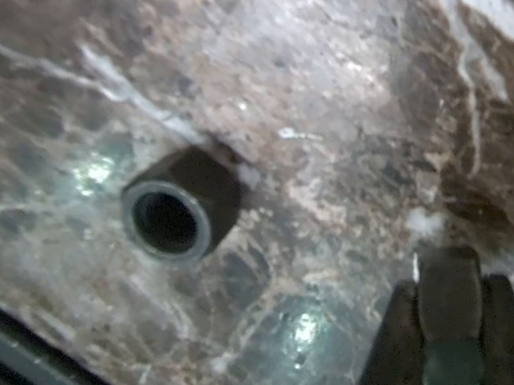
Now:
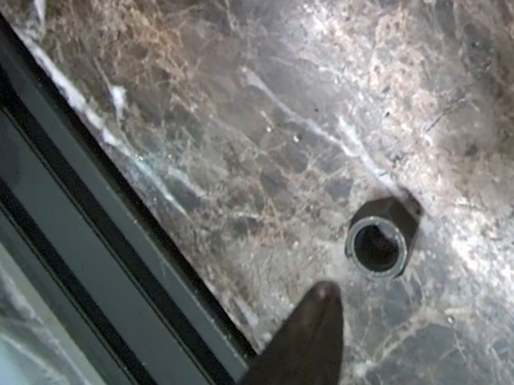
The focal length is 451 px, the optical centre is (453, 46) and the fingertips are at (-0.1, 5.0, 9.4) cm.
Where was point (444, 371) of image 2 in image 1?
[321, 348]
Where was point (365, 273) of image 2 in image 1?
[163, 258]
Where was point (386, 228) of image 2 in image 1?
[173, 193]
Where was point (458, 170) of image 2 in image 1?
[270, 91]
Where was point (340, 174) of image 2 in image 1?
[111, 129]
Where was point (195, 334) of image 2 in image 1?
[0, 364]
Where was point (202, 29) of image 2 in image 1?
out of view
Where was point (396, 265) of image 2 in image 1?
[199, 241]
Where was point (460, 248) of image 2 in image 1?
[301, 196]
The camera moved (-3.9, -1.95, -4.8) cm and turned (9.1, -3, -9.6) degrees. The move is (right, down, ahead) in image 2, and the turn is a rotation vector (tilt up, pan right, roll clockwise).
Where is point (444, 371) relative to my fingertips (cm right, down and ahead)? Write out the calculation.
Same point in image 1: (321, 348)
Lens distortion: small
Without the rotation = (321, 348) rotated by (-9.1, 3, 9.6) degrees = (271, 429)
Parallax in x = 271 − 444 = -173 px
Pixels from centre = 271 − 453 = -182 px
Depth = (focal length × move right − pixels from centre × move ahead) ÷ parallax = (451 × (-3.9) − (-182) × (-4.8)) ÷ (-173) = (-1758.9 − 873.6) ÷ (-173) = -2632.5 ÷ (-173) = 15.2 cm
Right of the camera ≈ -0.3 cm
Down from the camera ≈ 10.3 cm
Offset = (right, down, depth) − fingertips = (-0.3, 10.3, 15.2) − (-0.1, 5.0, 9.4) = (-0.2, 5.3, 5.8) cm
If I closed now, would that point be between the fingertips? no
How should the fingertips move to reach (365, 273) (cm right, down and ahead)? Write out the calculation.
Same point in image 1: (163, 258)
Lens distortion: small
Without the rotation = (163, 258) rotated by (-9.1, 3, 9.6) degrees = (135, 289)
Parallax in x = 135 − 365 = -230 px
Pixels from centre = 135 − 453 = -318 px
Depth = (focal length × move right − pixels from centre × move ahead) ÷ parallax = (451 × (-3.9) − (-318) × (-4.8)) ÷ (-230) = (-1758.9 − 1526.4) ÷ (-230) = -3285.3 ÷ (-230) = 14.3 cm
Right of the camera ≈ -2.8 cm
Down from the camera ≈ 6.7 cm
Offset = (right, down, depth) − fingertips = (-2.8, 6.7, 14.3) − (-0.1, 5.0, 9.4) = (-2.7, 1.7, 4.9) cm
If I closed now, would that point be between the fingertips? no
